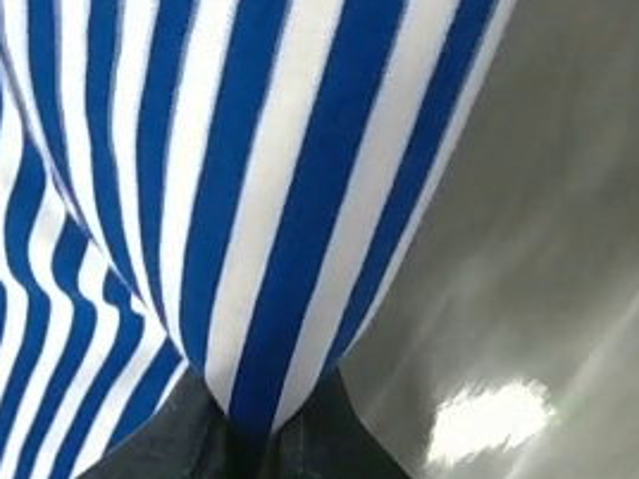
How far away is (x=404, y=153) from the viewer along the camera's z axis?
112 millimetres

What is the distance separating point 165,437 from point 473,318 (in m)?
0.091

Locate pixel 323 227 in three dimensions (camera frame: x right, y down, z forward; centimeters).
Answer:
(0.0, -0.1, 11.3)

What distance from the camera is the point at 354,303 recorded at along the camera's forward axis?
0.386ft

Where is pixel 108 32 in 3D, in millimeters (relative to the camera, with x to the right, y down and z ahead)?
(-27, -27, 119)

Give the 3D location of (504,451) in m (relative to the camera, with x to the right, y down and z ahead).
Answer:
(0.036, 0.041, 0.184)

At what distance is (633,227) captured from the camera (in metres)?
0.166

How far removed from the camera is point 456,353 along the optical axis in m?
0.180

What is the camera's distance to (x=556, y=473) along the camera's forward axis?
182 millimetres

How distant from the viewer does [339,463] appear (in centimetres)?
9.1

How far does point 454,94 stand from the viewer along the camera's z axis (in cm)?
11.1

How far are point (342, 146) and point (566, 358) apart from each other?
0.277ft

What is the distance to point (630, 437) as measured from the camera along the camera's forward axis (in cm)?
17.7

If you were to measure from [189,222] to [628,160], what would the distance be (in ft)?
0.276

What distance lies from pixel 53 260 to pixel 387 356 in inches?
2.67

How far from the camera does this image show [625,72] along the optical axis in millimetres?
159

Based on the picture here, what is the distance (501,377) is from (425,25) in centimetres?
9.1

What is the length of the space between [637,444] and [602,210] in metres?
0.046
